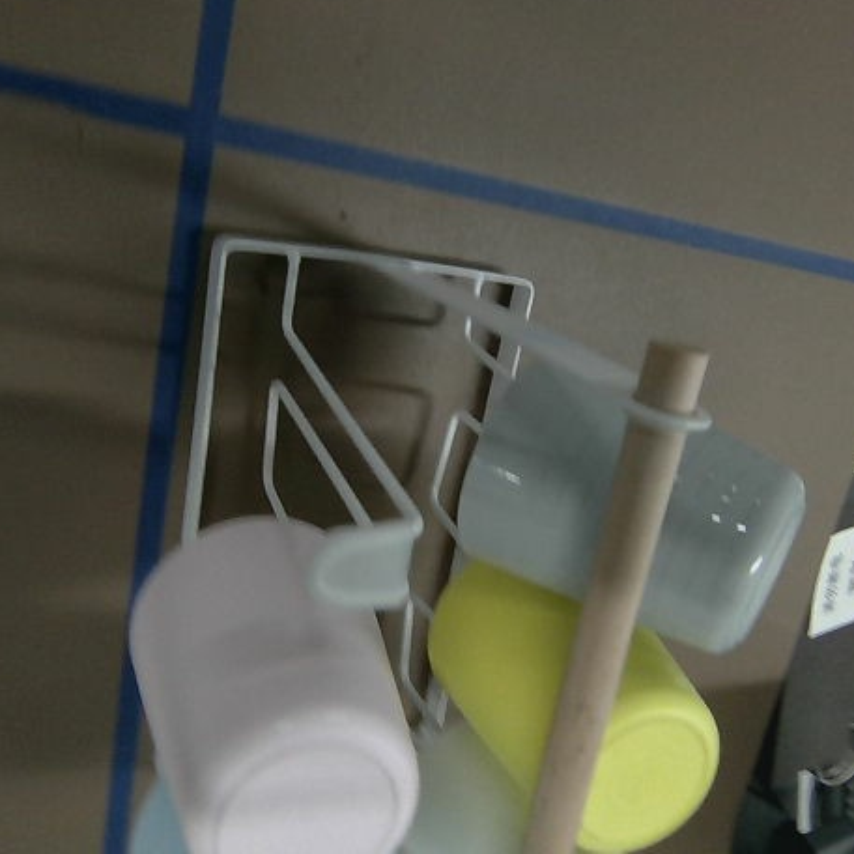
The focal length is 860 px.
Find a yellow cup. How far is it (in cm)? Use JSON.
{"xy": [501, 638], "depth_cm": 27.8}
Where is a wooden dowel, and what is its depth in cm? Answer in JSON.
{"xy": [671, 376], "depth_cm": 18.7}
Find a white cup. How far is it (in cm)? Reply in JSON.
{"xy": [284, 752], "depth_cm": 19.6}
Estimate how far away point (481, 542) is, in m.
0.261
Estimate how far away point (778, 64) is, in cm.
38.6
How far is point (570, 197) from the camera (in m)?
0.364
